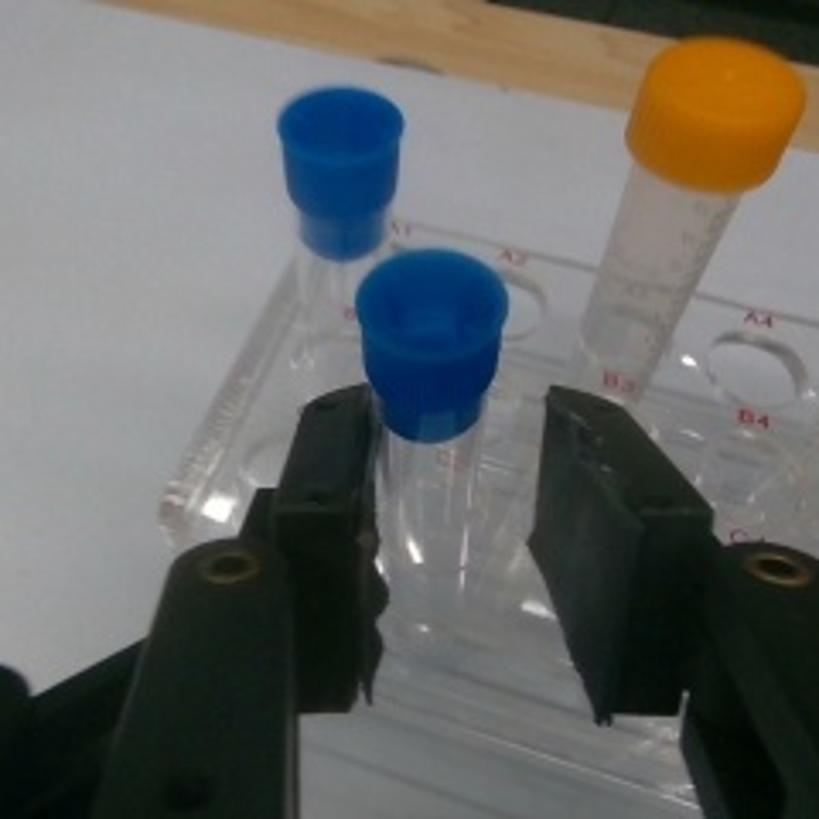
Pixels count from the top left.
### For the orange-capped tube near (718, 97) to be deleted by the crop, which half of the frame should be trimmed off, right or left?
Right

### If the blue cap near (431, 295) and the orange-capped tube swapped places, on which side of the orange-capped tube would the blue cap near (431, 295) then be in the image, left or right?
Right

